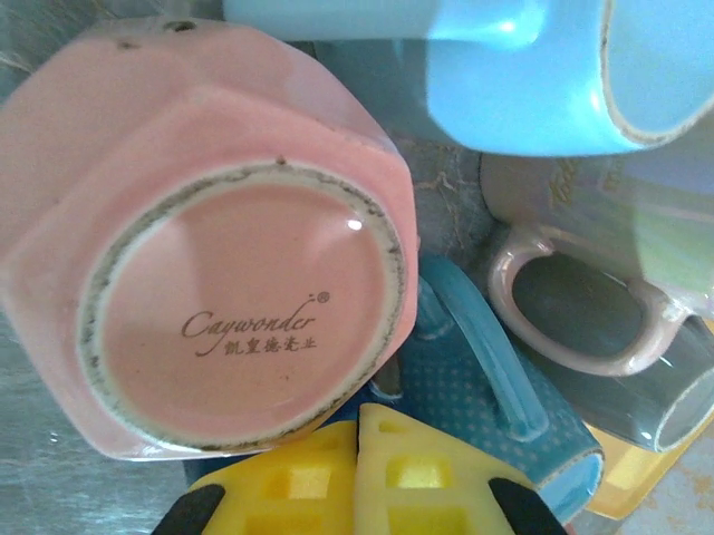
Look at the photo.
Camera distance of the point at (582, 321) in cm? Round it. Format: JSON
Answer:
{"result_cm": 20}
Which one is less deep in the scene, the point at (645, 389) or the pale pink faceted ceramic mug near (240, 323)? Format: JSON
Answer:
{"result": "pale pink faceted ceramic mug near (240, 323)"}
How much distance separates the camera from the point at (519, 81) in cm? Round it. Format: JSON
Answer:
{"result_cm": 9}
